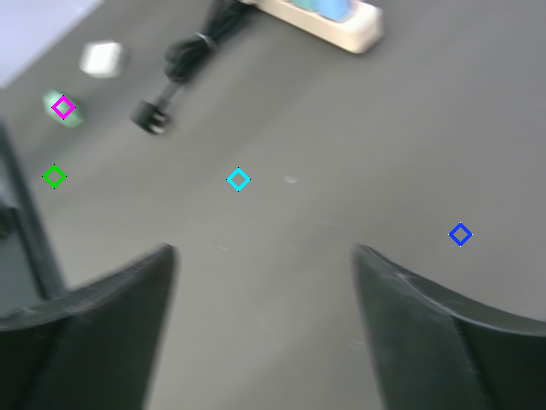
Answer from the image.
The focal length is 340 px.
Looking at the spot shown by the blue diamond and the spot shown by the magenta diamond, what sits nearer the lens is the spot shown by the blue diamond.
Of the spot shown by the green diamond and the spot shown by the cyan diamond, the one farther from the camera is the spot shown by the green diamond.
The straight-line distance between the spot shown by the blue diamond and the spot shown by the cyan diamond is 243 mm.
